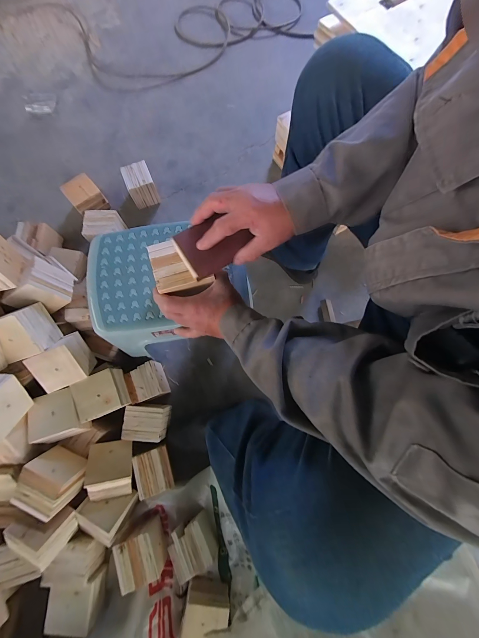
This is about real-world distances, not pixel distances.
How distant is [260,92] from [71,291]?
104.6 centimetres

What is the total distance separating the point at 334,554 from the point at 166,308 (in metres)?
0.350

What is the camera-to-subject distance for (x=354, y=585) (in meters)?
0.215

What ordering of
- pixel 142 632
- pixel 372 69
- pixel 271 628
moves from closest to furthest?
pixel 372 69, pixel 271 628, pixel 142 632

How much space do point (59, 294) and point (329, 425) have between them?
0.621 metres

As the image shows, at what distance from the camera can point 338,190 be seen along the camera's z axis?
0.326 meters

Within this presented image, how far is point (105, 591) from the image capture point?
64.4 centimetres

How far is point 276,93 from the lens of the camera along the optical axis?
1023mm

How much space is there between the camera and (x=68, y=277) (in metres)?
0.638

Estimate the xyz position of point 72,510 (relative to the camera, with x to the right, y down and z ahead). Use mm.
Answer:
(-376, 432, 586)

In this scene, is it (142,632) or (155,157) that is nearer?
(142,632)

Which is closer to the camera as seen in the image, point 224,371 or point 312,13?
point 224,371

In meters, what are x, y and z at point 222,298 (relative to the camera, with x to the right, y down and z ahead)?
(-0.027, -0.032, 0.409)

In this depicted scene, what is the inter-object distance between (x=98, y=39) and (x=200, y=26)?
1.446 feet

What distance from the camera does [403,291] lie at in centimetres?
22.3

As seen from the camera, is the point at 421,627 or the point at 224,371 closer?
the point at 421,627

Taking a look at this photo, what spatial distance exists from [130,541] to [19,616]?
0.339 metres

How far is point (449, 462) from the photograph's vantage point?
161 mm

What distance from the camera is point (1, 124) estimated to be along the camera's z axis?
98.6cm

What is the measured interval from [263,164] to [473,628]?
119.9 centimetres

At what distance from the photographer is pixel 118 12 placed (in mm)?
1131

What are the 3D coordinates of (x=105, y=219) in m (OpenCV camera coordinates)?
(-0.395, -0.293, 0.768)

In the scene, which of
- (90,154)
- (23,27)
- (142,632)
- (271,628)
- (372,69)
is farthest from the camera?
(23,27)
